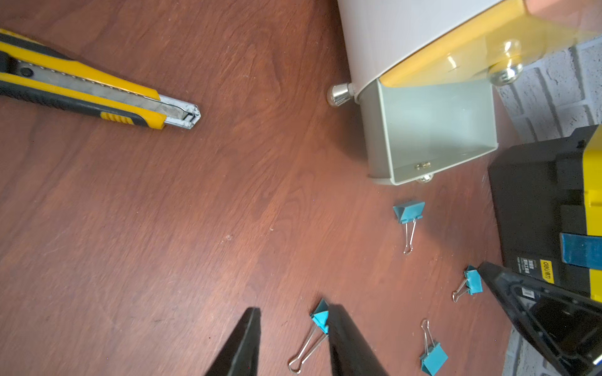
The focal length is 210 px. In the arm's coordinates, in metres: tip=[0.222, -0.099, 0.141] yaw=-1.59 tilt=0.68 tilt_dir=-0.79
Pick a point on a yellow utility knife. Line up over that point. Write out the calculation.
Yellow utility knife: pixel (51, 82)
Going straight down, the gripper lands at: (231, 246)
Offset right in the image ≈ -0.118 m
Offset up in the image ≈ 0.118 m
Image right, in the arm's axes = (cos(yaw), sin(yaw)) = (cos(-1.59), sin(-1.59)) = (-0.019, -1.000)
Image up, in the arm's axes = (-sin(yaw), cos(yaw)) = (1.000, -0.019)
Move = offset right · image right + offset up · image up = -0.118 · (-0.019, -1.000) + 0.118 · (1.000, -0.019) = (0.120, 0.116) m
New position = tip + move = (0.222, -0.099) + (0.120, 0.116) = (0.342, 0.017) m
Distance to move = √(0.120² + 0.116²) = 0.167 m
Lined up already (within 0.02 m)? 0.167 ≥ 0.02, so no
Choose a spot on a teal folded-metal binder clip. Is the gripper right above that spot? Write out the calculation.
Teal folded-metal binder clip: pixel (408, 212)
Going straight down, the gripper lands at: (231, 246)
Offset right in the image ≈ 0.264 m
Offset up in the image ≈ 0.021 m
Image right, in the arm's axes = (cos(yaw), sin(yaw)) = (cos(-1.59), sin(-1.59)) = (-0.019, -1.000)
Image up, in the arm's axes = (-sin(yaw), cos(yaw)) = (1.000, -0.019)
Move = offset right · image right + offset up · image up = 0.264 · (-0.019, -1.000) + 0.021 · (1.000, -0.019) = (0.016, -0.264) m
New position = tip + move = (0.222, -0.099) + (0.016, -0.264) = (0.238, -0.363) m
Distance to move = √(0.016² + (-0.264)²) = 0.264 m
Lined up (within 0.02 m)? 0.264 ≥ 0.02, so no
